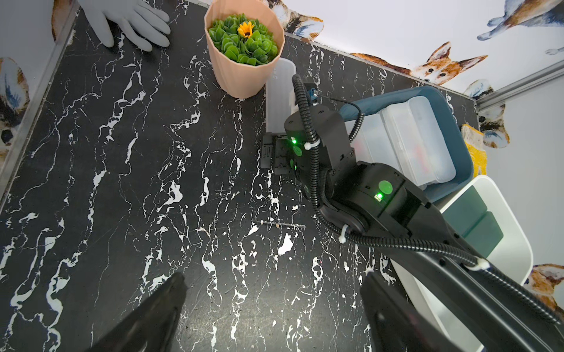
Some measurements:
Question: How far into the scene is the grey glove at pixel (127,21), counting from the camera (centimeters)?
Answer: It's about 38.0 cm away.

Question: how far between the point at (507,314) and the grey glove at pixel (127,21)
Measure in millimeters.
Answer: 655 mm

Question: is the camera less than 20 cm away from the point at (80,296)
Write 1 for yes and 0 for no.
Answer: 0

